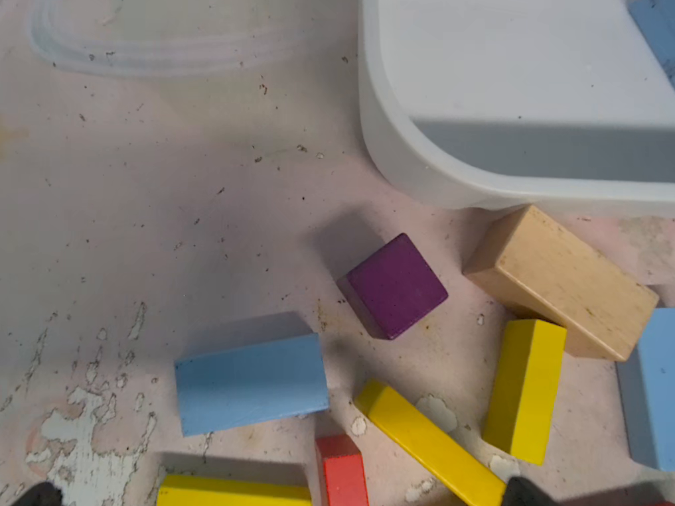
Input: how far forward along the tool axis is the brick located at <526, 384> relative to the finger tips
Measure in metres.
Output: 0.068 m
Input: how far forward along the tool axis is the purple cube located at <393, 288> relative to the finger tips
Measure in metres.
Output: 0.084 m
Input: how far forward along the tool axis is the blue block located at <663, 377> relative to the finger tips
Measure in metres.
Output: 0.077 m
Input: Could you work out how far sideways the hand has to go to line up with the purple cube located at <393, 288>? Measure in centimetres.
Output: 4.5 cm right
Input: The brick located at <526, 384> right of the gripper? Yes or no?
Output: Yes
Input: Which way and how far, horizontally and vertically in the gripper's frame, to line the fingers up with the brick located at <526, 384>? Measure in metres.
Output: 0.096 m right and 0.041 m down
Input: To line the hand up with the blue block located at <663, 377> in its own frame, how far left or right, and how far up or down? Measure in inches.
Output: 6.3 in right and 1.8 in down
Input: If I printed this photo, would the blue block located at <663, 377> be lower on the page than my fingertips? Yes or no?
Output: No
